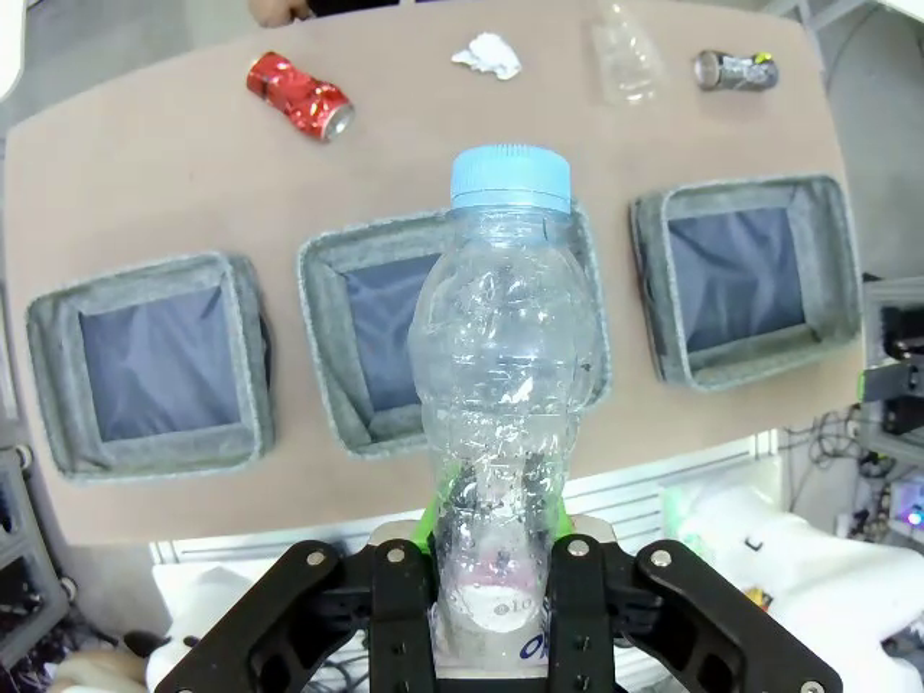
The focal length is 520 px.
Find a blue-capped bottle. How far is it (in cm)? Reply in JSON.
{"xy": [506, 340], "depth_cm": 10.2}
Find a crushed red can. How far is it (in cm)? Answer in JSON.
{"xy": [319, 109], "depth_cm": 49.1}
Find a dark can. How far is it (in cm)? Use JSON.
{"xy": [719, 71], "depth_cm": 52.4}
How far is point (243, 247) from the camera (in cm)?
54.0
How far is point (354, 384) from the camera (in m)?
0.551
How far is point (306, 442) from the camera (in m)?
0.567
